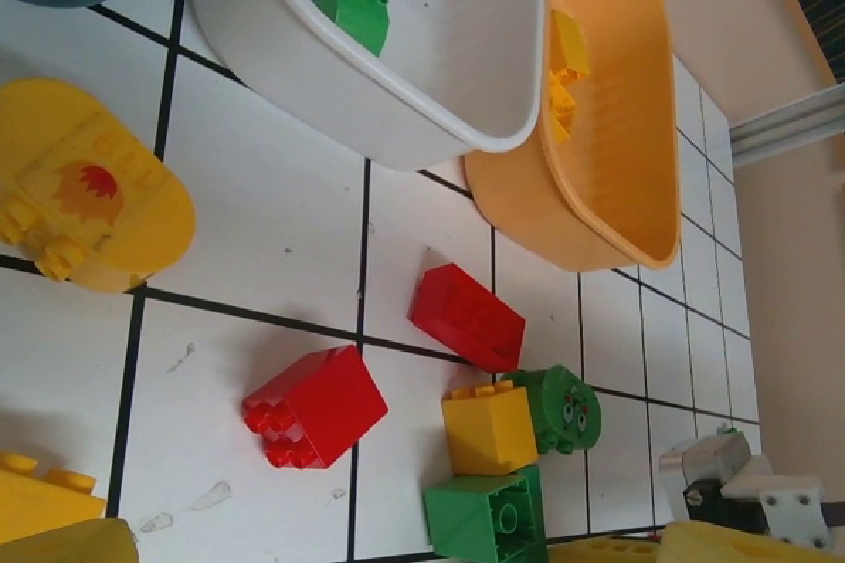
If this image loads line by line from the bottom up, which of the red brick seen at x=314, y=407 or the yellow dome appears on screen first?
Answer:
the red brick
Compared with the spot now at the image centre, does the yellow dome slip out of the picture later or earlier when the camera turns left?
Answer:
later
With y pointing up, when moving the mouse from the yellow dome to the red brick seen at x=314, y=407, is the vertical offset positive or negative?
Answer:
negative
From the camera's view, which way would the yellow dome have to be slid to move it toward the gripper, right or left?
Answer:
right
